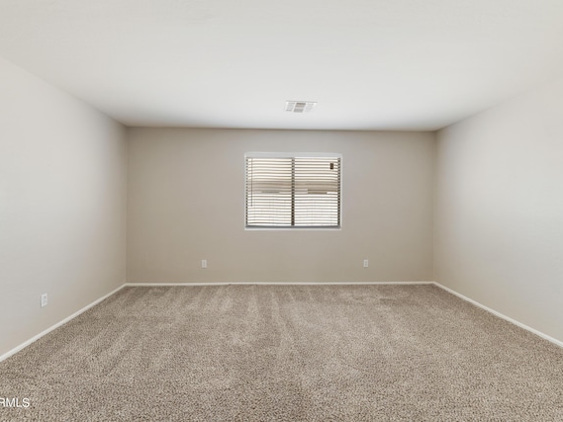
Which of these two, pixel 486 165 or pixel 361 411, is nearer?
pixel 361 411

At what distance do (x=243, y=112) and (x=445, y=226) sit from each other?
329 cm

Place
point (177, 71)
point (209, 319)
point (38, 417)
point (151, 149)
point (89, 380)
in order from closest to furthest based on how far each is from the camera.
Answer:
point (38, 417)
point (89, 380)
point (177, 71)
point (209, 319)
point (151, 149)

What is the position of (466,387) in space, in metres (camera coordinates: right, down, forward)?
(1.24, 1.19, 2.03)

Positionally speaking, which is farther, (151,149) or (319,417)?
(151,149)

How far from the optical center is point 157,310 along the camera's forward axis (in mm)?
3408

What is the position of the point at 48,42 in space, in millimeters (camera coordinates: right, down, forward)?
(-1610, -1170, 2026)

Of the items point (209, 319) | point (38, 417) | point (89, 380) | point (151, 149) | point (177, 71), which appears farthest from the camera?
point (151, 149)

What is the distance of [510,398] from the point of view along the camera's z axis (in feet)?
6.33

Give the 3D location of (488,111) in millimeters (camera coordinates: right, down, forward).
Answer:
(2412, -1168, 3542)

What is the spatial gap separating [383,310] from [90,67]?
3771 millimetres

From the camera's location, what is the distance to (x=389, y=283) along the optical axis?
4.67m

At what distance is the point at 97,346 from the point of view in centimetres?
253

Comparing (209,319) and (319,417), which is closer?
(319,417)

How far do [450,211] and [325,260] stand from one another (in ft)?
6.29

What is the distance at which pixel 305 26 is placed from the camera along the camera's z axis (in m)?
1.88

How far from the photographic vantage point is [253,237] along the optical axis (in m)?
4.56

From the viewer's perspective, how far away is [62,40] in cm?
200

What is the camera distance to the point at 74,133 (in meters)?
3.18

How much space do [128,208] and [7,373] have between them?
2.63 m

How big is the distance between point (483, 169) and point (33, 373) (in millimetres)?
4798

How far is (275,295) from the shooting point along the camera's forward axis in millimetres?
4038

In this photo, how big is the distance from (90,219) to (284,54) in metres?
2.94
